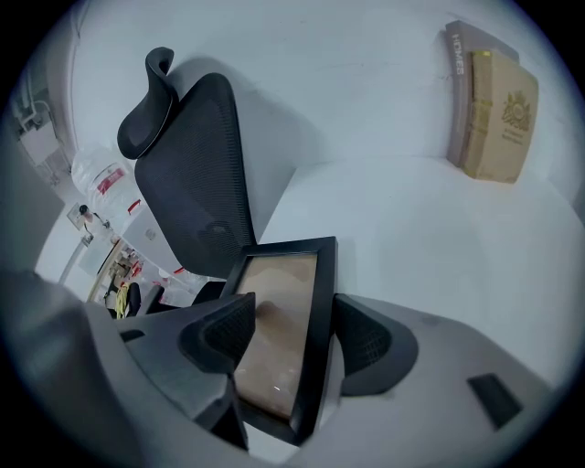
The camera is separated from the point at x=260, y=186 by 374 millimetres.
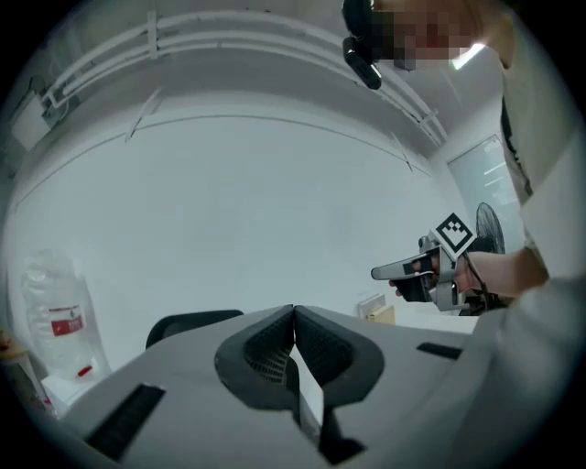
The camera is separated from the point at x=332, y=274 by 595 millimetres.
